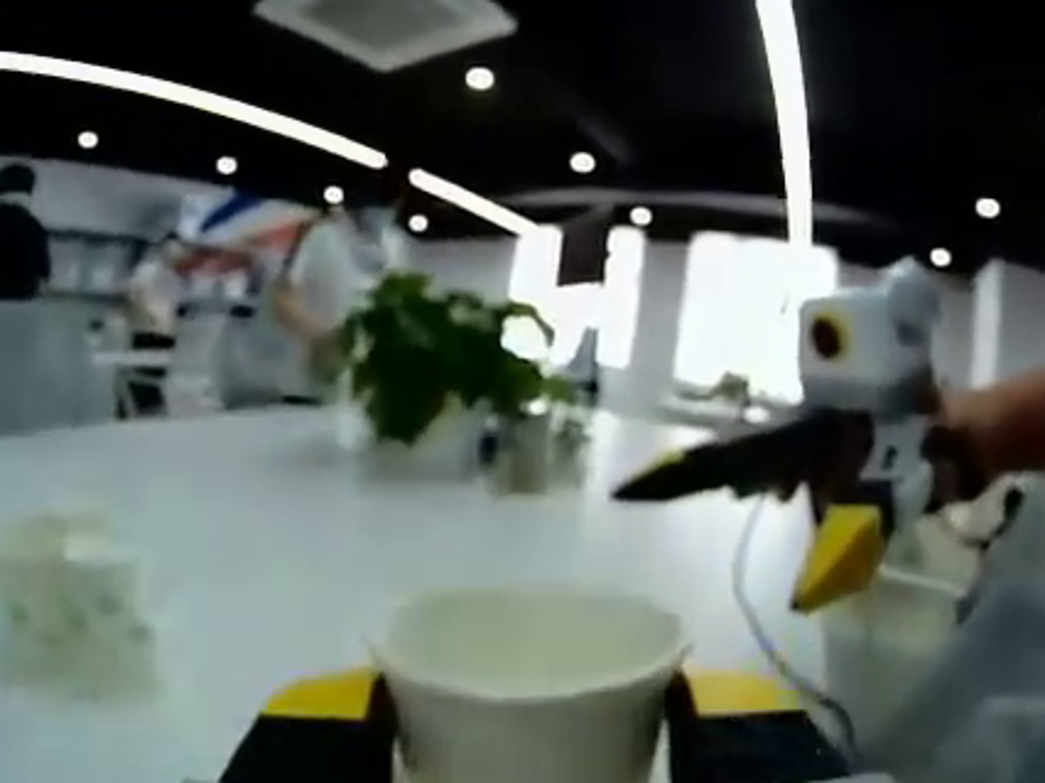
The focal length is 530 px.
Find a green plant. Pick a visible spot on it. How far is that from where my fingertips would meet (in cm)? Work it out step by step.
Where the fingertips would meet: pixel (507, 651), depth ≈ 12.4 cm
Green plant: pixel (423, 347), depth ≈ 68.2 cm
Forward = object depth - fingertip depth = 68.2 - 12.4 = 55.8 cm
Right of the fingertips ≈ -12.4 cm
Down from the fingertips ≈ -18.6 cm
Total distance = sqrt(forward^2 + right^2 + down^2) = sqrt(55.8^2 + (-12.4)^2 + (-18.6)^2) = 60.1 cm
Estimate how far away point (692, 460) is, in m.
0.294
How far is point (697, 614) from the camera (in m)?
0.422
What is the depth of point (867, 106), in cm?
211.7
